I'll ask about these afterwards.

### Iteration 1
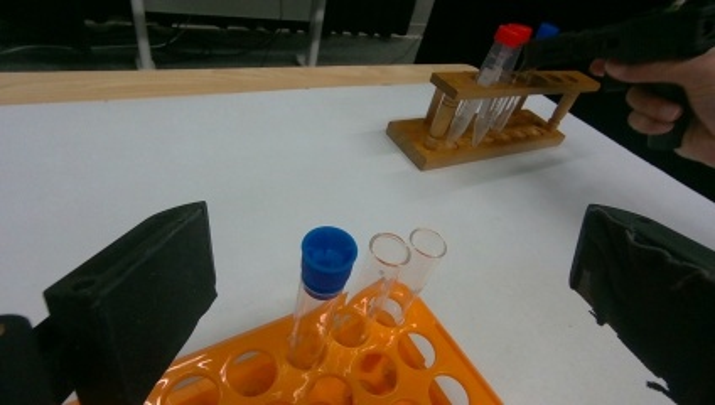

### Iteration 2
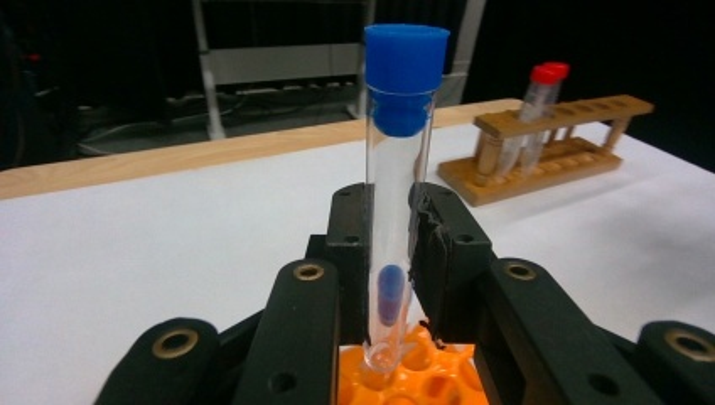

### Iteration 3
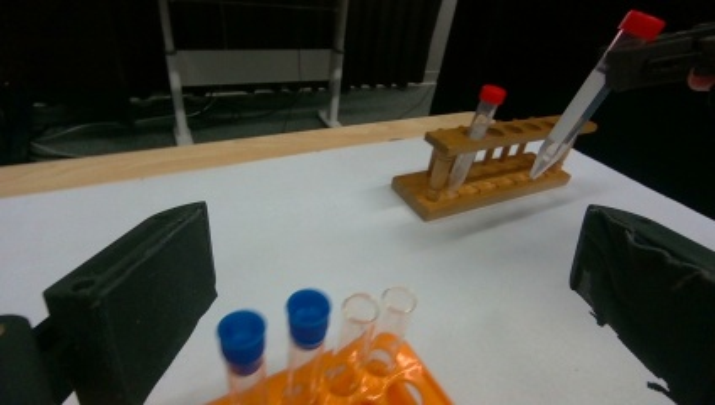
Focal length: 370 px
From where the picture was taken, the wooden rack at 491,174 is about 17.7 inches away.
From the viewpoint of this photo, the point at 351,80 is 97.5 inches away.
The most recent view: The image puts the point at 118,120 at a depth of 59.4 inches.
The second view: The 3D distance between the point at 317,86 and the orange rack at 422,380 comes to 91.7 inches.
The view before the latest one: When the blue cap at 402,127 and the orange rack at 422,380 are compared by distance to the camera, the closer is the blue cap.
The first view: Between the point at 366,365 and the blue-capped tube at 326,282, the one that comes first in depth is the blue-capped tube at 326,282.
